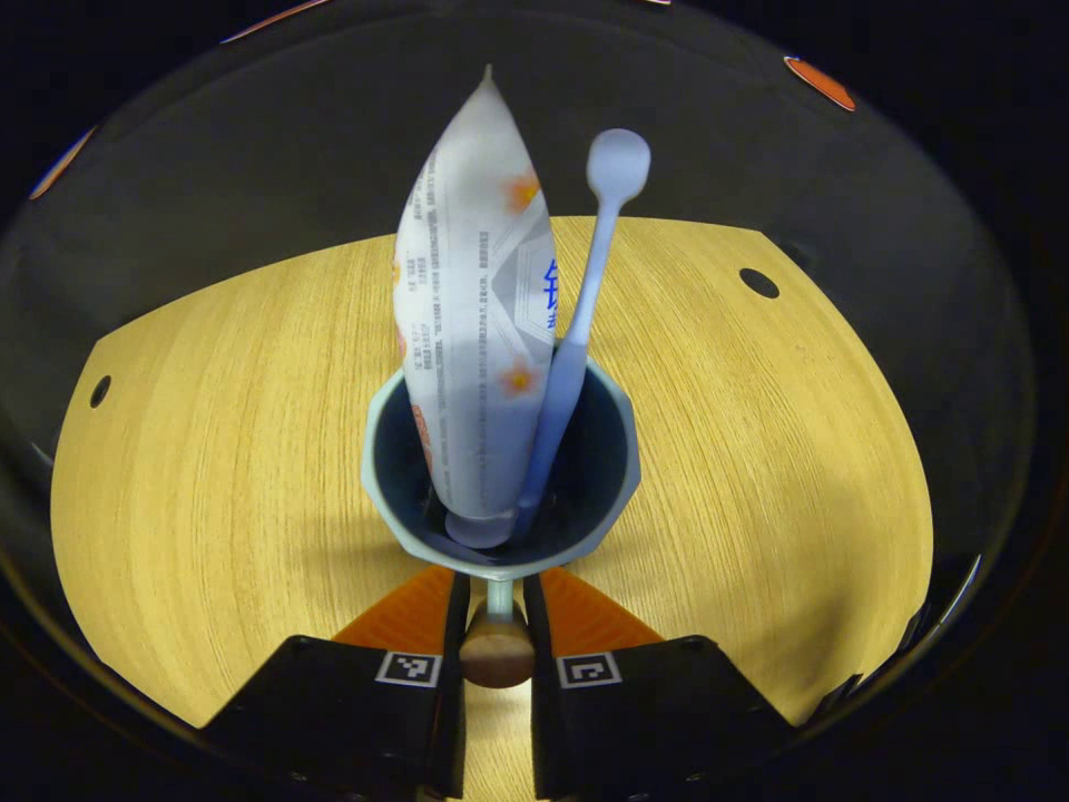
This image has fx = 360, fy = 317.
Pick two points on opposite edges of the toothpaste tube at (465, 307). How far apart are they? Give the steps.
Physical size ≈ 3.6 cm
Opposite edges: (394, 307), (556, 307)
Size in the image = 556 − 394 = 162 px
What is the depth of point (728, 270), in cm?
34.4
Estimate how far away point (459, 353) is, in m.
0.077
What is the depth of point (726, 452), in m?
0.225
